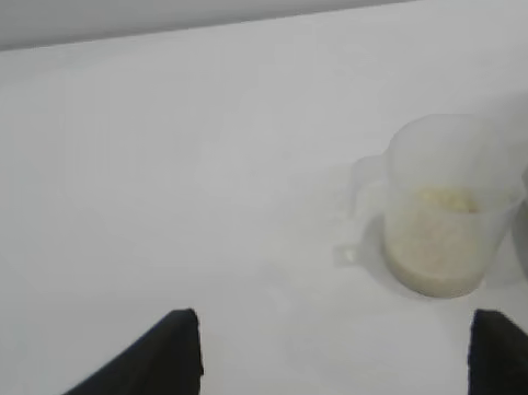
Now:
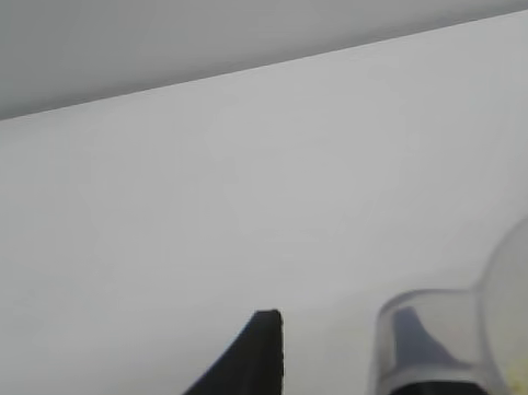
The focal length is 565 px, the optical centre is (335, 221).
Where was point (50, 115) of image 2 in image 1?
[163, 36]
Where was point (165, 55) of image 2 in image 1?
[238, 2]
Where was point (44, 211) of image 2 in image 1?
[173, 97]
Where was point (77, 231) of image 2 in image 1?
[195, 111]
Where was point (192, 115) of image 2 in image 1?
[257, 46]
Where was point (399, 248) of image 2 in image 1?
[380, 137]
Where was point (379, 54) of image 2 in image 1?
[382, 15]
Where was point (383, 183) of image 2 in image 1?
[375, 101]
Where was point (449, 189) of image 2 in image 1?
[413, 108]
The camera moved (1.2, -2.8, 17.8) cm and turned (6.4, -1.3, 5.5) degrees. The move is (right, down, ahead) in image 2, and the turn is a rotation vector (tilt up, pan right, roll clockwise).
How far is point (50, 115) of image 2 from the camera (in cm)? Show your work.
Same point in image 1: (163, 36)
Lens distortion: small
Corrected for the turn = (163, 36) rotated by (-6.4, 1.3, -5.5) degrees = (168, 121)
Disparity in x = 168 - 50 = 118 px
Pixels from centre = 168 - 335 = -167 px
Depth = (focal length * move right - pixels from centre * move ahead) / disparity = (565 * 1.2 - (-167) * 17.8) / 118 = (678 - (-2972.6)) / 118 = 3650.6 / 118 = 30.9 cm
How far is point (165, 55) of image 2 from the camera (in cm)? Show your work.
Same point in image 1: (238, 2)
Lens distortion: small
Corrected for the turn = (238, 2) rotated by (-6.4, 1.3, -5.5) degrees = (238, 82)
Disparity in x = 238 - 165 = 73 px
Pixels from centre = 238 - 335 = -97 px
Depth = (focal length * move right - pixels from centre * move ahead) / disparity = (565 * 1.2 - (-97) * 17.8) / 73 = (678 - (-1726.6)) / 73 = 2404.6 / 73 = 32.9 cm
